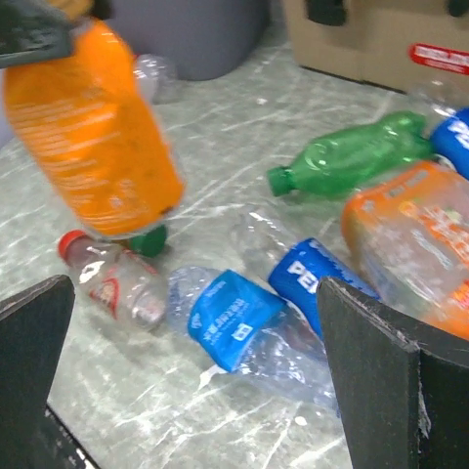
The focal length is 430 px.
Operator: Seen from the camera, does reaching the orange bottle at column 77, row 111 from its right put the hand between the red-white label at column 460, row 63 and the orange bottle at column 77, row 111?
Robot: yes
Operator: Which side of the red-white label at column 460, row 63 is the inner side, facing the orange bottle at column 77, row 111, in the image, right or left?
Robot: left
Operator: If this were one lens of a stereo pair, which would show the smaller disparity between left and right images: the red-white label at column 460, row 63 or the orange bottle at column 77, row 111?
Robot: the red-white label
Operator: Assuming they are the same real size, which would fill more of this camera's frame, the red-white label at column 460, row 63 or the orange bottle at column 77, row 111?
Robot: the orange bottle
